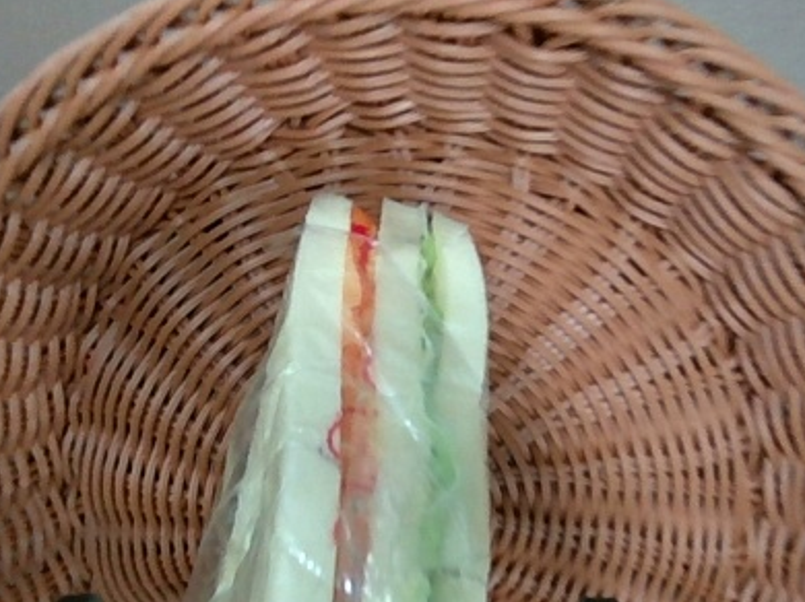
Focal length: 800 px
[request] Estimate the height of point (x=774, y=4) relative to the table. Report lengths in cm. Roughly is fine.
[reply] Approximately 0 cm
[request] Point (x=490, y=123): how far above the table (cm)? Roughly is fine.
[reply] Approximately 2 cm
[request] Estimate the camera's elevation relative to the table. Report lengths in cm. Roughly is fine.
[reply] Approximately 25 cm
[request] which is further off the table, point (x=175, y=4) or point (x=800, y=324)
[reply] Point (x=175, y=4)
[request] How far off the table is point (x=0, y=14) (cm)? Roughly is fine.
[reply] Approximately 0 cm
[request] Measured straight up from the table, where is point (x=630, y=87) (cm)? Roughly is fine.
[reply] Approximately 4 cm
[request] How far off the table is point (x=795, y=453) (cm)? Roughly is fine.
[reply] Approximately 2 cm
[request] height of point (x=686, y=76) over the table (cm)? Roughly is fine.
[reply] Approximately 6 cm
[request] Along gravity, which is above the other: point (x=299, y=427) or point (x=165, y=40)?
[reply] Point (x=299, y=427)
